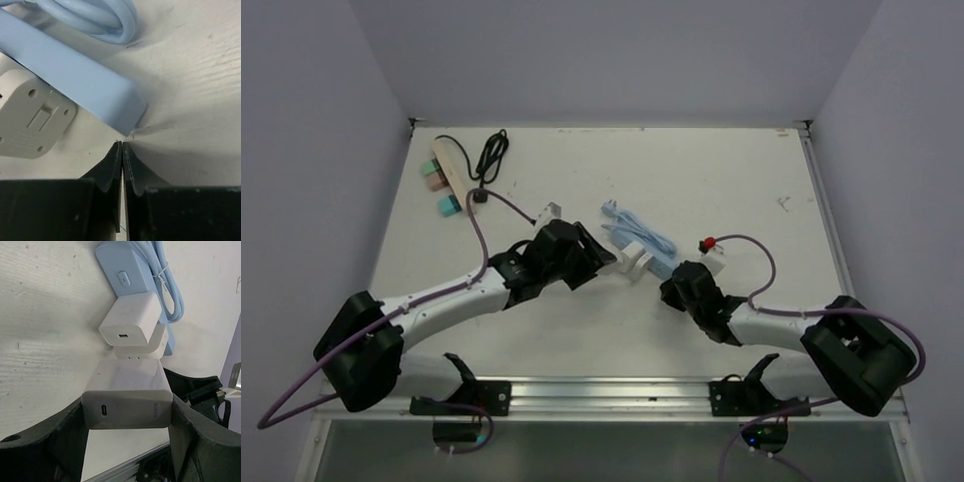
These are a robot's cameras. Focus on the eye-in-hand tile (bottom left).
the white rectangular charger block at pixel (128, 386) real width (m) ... 0.05
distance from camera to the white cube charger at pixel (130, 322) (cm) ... 20
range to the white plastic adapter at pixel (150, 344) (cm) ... 23
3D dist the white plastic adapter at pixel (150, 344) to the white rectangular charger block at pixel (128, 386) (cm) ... 12
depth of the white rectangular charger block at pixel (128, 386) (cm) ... 12
